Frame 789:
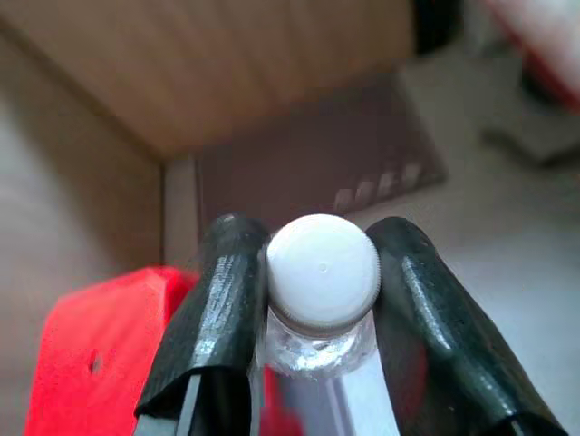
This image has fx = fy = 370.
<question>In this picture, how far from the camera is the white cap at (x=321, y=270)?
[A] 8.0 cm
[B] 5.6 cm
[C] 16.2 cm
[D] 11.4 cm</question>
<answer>[A]</answer>
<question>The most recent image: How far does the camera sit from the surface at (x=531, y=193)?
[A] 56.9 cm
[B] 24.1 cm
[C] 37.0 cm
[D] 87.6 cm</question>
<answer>[D]</answer>
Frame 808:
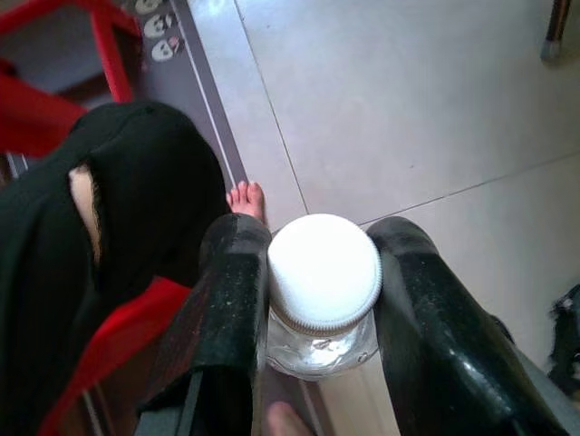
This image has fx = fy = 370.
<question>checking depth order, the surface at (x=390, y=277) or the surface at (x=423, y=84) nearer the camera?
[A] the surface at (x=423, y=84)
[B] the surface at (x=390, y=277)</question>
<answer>[B]</answer>
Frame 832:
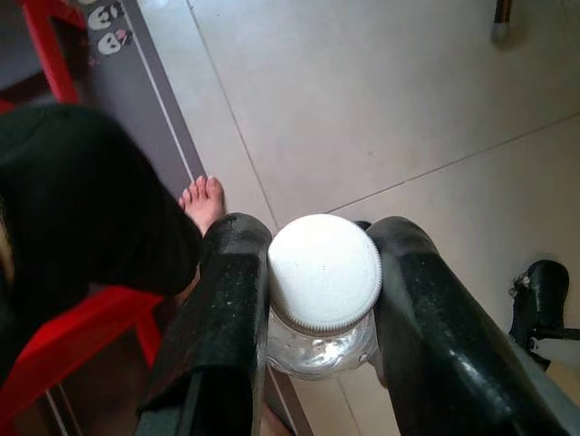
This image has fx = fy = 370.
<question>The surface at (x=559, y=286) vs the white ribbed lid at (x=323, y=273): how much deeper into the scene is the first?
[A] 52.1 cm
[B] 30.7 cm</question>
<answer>[A]</answer>
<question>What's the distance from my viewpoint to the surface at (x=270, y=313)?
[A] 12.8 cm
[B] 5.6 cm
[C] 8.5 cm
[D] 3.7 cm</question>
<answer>[C]</answer>
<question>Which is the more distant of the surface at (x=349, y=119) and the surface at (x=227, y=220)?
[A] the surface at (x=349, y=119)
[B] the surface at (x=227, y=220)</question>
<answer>[A]</answer>
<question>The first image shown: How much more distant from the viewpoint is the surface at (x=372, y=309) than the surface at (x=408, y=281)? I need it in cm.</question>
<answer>2.0 cm</answer>
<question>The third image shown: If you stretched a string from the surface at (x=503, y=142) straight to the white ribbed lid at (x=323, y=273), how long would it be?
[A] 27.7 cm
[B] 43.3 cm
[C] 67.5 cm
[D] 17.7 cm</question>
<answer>[C]</answer>
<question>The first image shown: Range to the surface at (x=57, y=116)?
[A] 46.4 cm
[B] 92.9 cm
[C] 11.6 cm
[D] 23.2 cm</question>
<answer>[B]</answer>
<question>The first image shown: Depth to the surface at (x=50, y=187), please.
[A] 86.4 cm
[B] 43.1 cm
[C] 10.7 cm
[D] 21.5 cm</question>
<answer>[A]</answer>
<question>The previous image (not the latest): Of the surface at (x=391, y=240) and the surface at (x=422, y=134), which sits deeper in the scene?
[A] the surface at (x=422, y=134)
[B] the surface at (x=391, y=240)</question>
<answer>[A]</answer>
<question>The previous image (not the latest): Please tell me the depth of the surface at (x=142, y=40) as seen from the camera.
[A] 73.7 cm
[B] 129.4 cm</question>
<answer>[A]</answer>
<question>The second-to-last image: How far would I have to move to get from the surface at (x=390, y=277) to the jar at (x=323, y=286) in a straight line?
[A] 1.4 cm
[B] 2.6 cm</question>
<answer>[A]</answer>
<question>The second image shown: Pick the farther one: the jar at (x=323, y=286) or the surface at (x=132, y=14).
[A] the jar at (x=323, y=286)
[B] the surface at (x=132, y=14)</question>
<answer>[B]</answer>
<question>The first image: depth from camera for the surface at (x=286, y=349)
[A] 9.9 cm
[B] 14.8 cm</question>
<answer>[A]</answer>
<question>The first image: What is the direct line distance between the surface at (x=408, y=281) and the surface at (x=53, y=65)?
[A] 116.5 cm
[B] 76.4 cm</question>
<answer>[A]</answer>
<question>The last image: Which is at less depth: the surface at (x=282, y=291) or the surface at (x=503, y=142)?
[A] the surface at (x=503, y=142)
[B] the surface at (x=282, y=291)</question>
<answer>[B]</answer>
